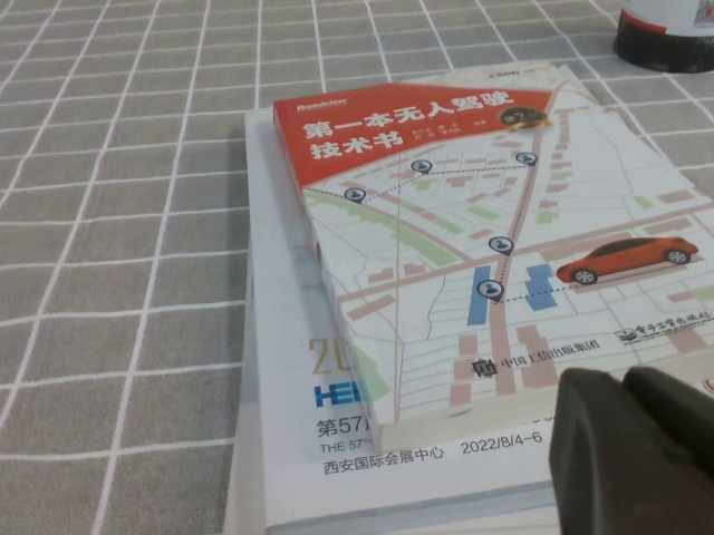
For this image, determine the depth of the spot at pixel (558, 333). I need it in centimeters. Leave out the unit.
25.0
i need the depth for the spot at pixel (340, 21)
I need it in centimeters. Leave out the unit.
58.7
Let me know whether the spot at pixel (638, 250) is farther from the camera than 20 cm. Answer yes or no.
Yes
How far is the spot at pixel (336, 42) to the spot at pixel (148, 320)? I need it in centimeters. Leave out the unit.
32.4
